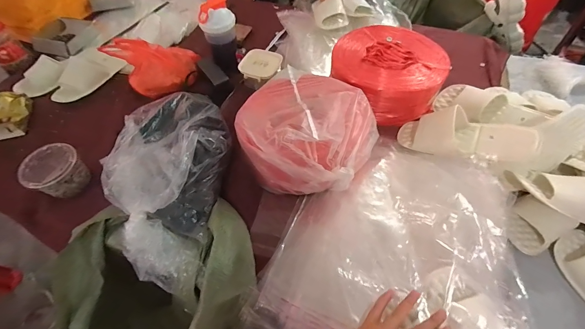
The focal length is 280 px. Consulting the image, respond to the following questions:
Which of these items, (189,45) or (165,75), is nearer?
(165,75)

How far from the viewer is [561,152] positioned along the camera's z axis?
22.42 inches

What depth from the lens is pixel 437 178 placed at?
0.559 m

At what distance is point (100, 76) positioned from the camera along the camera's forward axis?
3.017 ft

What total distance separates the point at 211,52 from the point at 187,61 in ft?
0.249

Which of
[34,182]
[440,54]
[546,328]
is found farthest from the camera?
[440,54]

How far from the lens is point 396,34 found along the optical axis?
72.4cm

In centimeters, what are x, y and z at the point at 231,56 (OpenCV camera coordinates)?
(-17.6, -30.9, 81.6)

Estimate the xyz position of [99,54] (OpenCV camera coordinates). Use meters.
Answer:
(-0.614, -0.348, 0.903)

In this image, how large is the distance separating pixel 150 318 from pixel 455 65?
1.264 meters

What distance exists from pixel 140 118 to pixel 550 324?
88.5cm

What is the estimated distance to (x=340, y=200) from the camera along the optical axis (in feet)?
1.970

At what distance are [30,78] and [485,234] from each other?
43.86 inches

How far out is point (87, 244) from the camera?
1.877 feet

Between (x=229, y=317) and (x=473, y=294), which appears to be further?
(x=229, y=317)

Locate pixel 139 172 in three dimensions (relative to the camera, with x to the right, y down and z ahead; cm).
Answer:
(-28.1, 1.4, 52.3)

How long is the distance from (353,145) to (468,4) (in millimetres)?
978

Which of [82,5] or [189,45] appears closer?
[189,45]

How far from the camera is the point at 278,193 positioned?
624 millimetres

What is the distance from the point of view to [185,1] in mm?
1142

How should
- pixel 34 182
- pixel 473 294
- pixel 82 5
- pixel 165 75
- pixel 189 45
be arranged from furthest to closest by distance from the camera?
pixel 82 5 → pixel 189 45 → pixel 165 75 → pixel 34 182 → pixel 473 294

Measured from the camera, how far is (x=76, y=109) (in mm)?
812

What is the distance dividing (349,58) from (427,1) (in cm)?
80.4
